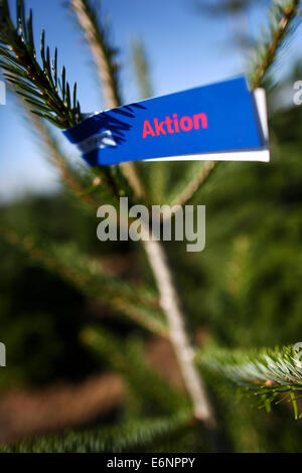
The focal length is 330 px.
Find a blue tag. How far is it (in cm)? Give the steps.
Position in the image: (177, 128)
Opposite edges: (68, 138), (264, 118)
Apparent span = √((264 − 68)² + (138 − 118)²) = 197 px
True span ≈ 9.1 cm
Distance from the camera = focal length × true span ÷ apparent span = 330 × 9.1 ÷ 197 = 15.2 cm
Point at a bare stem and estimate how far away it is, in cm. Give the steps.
Position in the image: (178, 331)
Opposite edges: (146, 228), (210, 428)
Apparent span = √((210 − 146)² + (428 − 228)²) = 210 px
True span ≈ 17.6 cm
Distance from the camera = focal length × true span ÷ apparent span = 330 × 17.6 ÷ 210 = 27.7 cm
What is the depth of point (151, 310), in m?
0.324
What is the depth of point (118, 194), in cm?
18.8
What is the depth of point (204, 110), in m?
0.149
